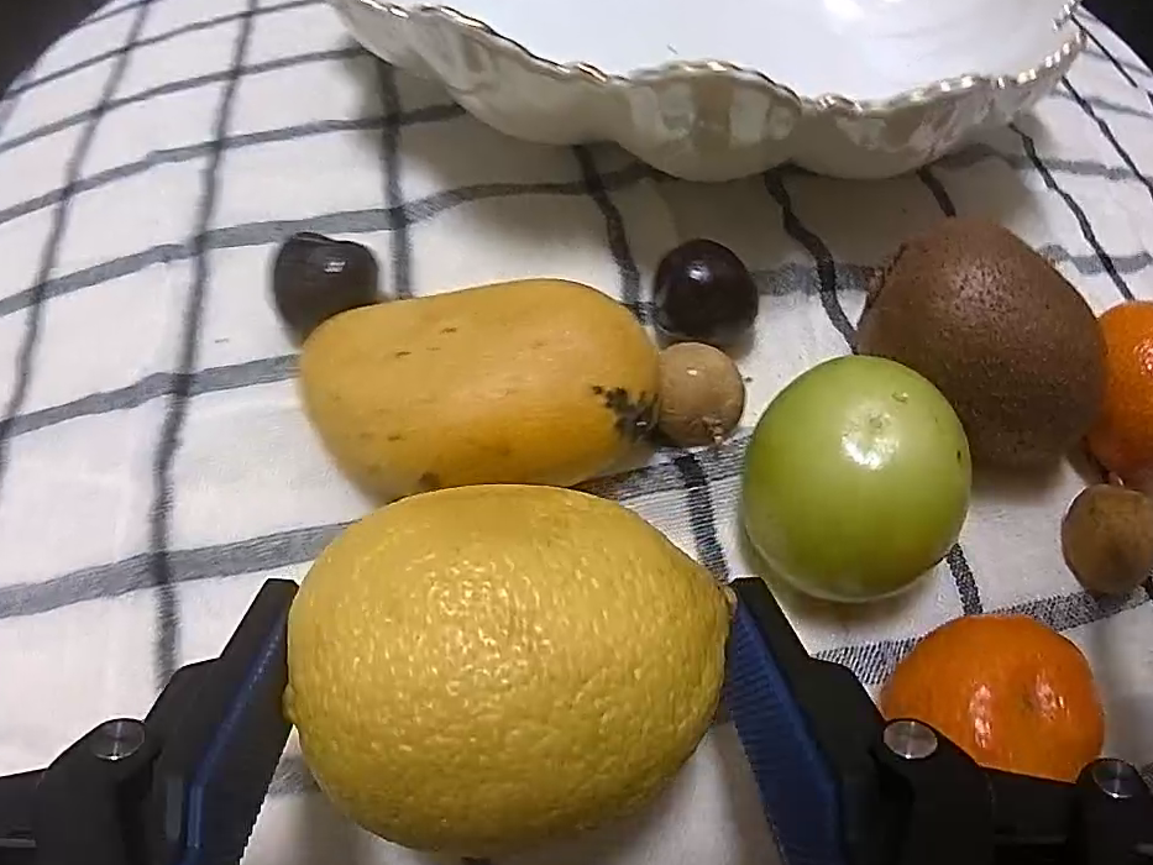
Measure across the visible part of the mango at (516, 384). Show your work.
Physical span ≈ 7.4 cm
Edges: (303, 401), (657, 374)
Span in pixels = √((657 − 303)² + (401 − 374)²) = 355 px
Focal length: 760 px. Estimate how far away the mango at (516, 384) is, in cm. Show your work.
Depth = focal length × physical span / span in pixels = 760 × 7.4 / 355 = 15.8 cm
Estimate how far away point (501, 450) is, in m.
0.144
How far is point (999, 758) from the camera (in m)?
0.097
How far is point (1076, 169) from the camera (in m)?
0.226
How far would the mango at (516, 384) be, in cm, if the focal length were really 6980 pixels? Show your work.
Depth = focal length × physical span / span in pixels = 6980 × 7.4 / 355 = 145.5 cm
